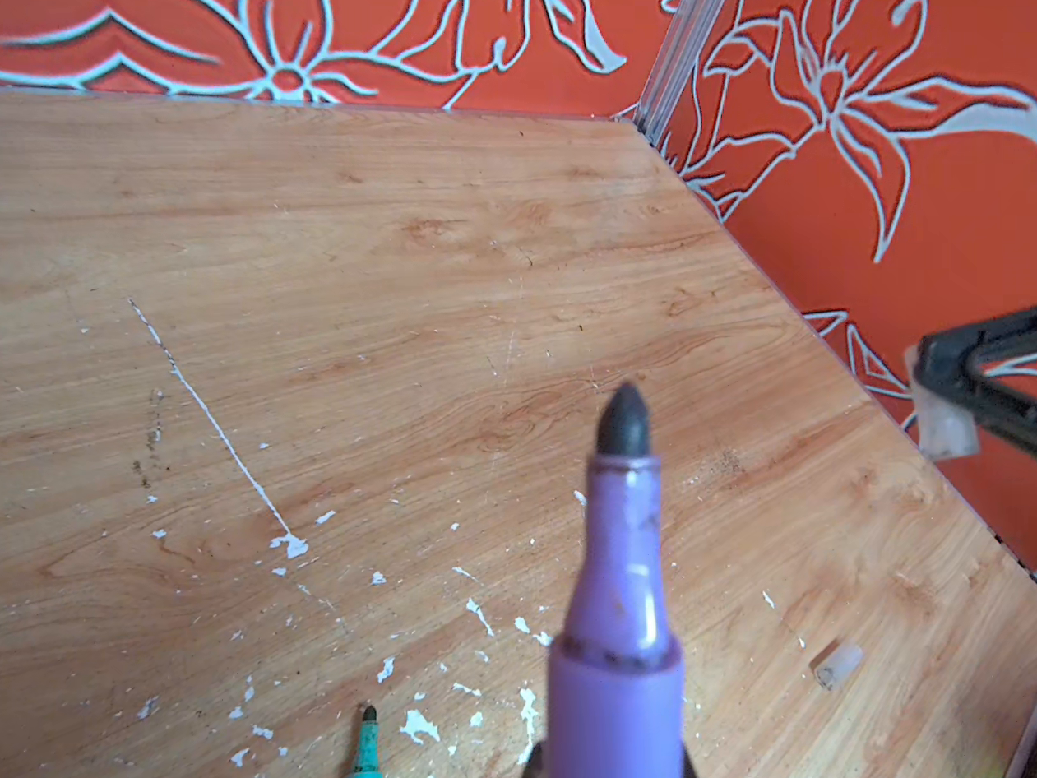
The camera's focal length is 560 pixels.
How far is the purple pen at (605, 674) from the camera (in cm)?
5.7
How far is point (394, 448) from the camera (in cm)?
33.7
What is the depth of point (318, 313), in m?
0.368
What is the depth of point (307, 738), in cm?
24.5
